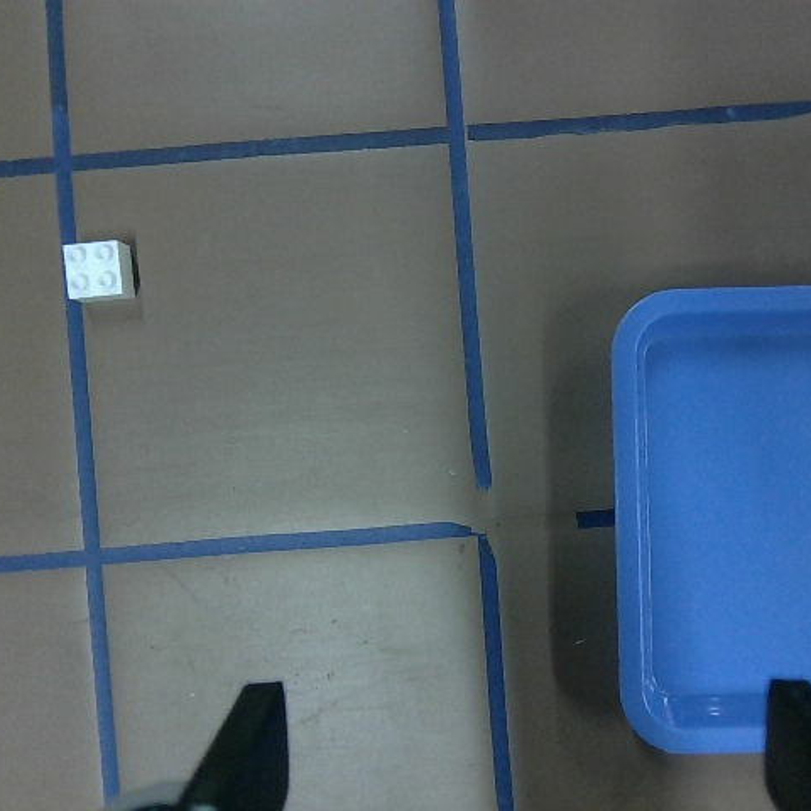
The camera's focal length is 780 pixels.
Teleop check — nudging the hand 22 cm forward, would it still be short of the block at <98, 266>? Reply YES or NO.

YES

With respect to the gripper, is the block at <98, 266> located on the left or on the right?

Left

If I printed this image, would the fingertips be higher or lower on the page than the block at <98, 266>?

Lower

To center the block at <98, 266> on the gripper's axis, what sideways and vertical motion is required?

23.3 cm left, then 10.9 cm up

